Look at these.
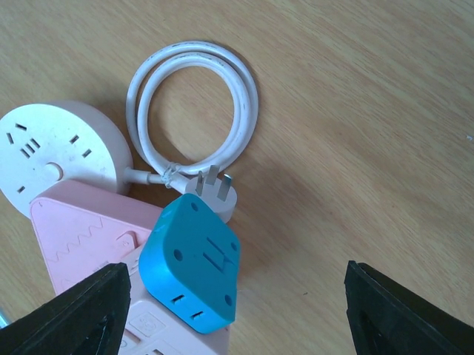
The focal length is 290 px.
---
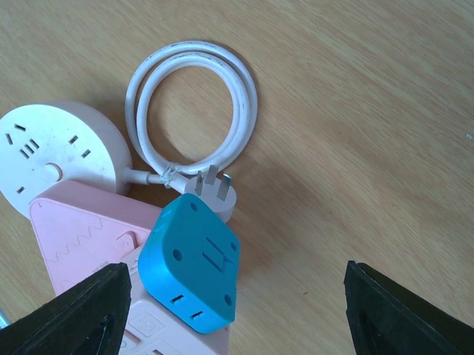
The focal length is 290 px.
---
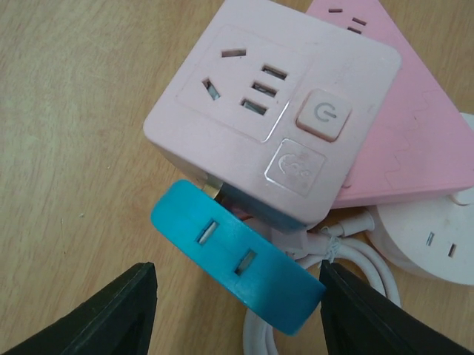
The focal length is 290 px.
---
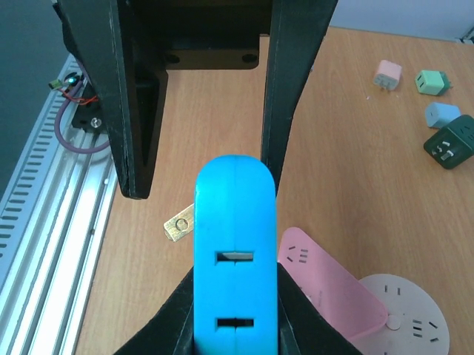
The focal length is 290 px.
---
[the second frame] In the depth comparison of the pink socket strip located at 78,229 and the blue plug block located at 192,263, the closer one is the blue plug block.
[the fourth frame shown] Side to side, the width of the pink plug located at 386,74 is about 4.3cm.
